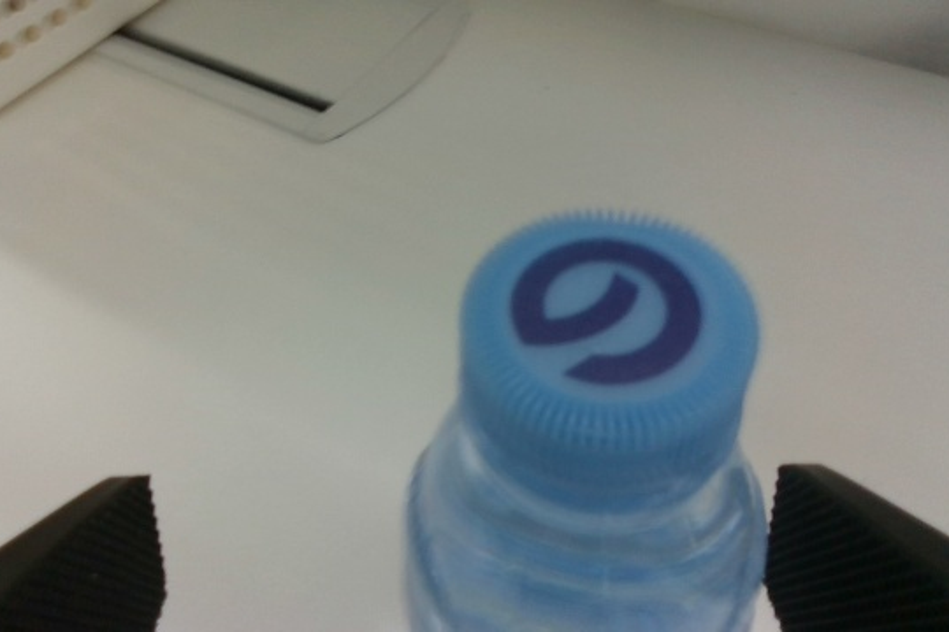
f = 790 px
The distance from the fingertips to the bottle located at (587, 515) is 4.8 inches.
